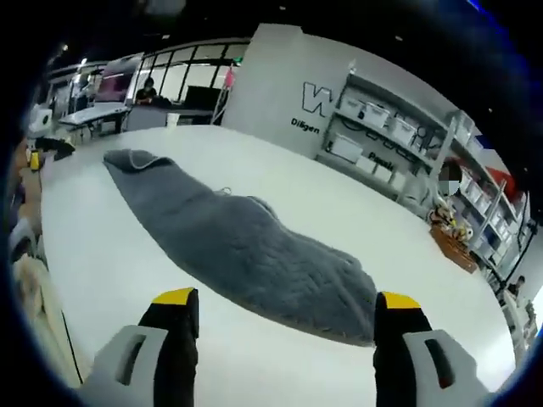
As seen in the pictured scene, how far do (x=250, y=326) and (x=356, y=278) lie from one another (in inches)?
7.40

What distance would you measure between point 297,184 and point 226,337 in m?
0.508

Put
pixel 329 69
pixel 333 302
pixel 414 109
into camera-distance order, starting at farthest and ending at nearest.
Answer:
pixel 329 69, pixel 414 109, pixel 333 302

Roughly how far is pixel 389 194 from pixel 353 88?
170.1cm

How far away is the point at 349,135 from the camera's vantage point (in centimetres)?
237.9

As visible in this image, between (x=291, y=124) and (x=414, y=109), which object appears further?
(x=291, y=124)

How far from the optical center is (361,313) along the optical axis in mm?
204

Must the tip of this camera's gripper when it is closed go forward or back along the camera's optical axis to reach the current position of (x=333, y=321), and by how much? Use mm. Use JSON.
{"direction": "forward", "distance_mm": 62}

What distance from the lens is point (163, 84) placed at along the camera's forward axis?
3282 millimetres

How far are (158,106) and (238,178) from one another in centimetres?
239.7

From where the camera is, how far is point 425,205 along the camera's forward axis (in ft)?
3.537

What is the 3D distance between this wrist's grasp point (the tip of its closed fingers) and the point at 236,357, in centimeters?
10.4

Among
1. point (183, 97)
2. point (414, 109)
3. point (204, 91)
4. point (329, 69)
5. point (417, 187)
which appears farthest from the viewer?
point (183, 97)

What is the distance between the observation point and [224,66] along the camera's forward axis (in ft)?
9.320

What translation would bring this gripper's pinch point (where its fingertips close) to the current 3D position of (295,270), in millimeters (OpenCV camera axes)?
(9, 29, 121)

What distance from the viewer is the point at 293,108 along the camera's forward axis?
2446mm

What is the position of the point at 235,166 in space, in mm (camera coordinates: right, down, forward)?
(-147, -144, 549)

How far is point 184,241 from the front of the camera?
0.221m

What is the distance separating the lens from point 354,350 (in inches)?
6.43

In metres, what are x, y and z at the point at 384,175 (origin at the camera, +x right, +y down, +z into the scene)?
(1.400, -0.495, 2.114)

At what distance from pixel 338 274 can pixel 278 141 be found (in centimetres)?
275.6

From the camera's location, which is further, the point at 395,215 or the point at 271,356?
the point at 395,215

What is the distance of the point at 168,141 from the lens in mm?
586

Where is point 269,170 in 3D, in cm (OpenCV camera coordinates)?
(-4.3, -14.8, 62.6)

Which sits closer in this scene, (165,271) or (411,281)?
(165,271)

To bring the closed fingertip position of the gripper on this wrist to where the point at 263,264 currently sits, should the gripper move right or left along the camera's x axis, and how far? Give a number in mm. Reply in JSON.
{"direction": "left", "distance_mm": 36}

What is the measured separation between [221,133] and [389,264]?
1.047 m
